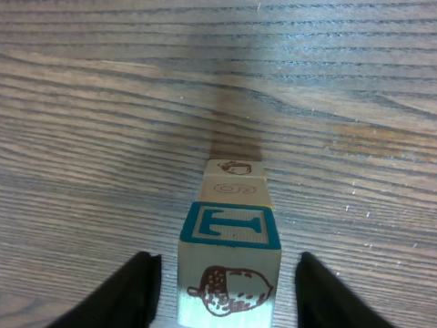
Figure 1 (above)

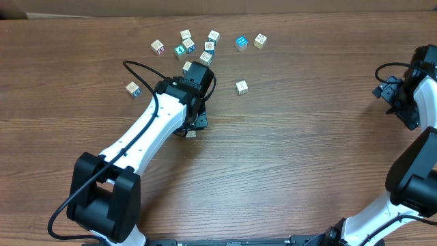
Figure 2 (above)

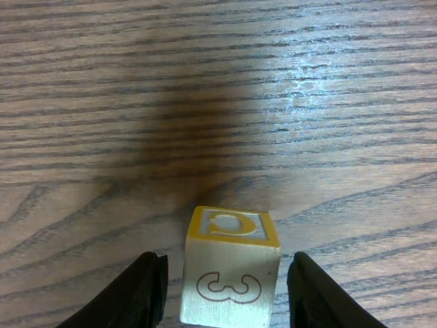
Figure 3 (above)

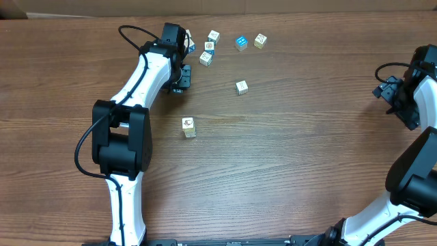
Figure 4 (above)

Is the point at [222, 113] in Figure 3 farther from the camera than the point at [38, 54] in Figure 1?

No.

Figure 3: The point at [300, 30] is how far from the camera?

10.5 cm.

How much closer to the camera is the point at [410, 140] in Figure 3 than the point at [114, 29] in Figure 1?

4.7 cm.

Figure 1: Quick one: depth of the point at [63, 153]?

17.6 cm.

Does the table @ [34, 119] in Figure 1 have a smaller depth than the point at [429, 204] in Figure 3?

No.

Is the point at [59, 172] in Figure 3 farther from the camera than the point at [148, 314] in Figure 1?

Yes.

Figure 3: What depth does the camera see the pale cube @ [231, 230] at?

9.7 cm.

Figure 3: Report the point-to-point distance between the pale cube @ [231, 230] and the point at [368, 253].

6.2 cm.

